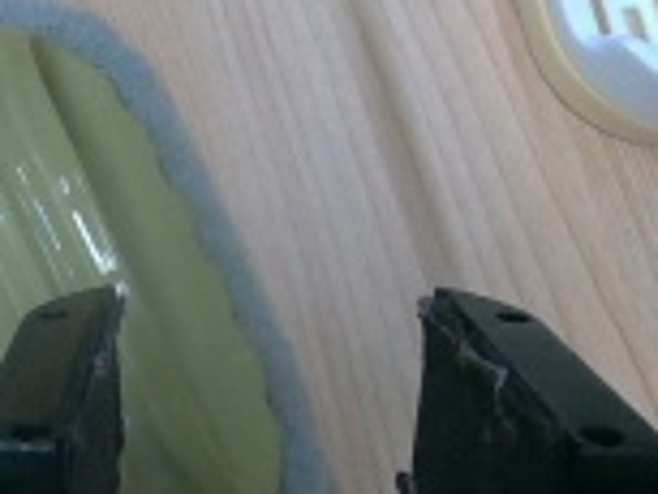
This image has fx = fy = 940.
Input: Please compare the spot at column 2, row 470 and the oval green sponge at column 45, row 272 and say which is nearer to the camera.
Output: The spot at column 2, row 470.
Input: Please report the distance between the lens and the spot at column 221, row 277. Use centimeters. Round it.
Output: 19 centimeters or so.
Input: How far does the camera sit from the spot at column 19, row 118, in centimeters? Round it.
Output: Estimated at 16 centimeters.
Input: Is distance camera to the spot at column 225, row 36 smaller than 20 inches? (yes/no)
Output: yes
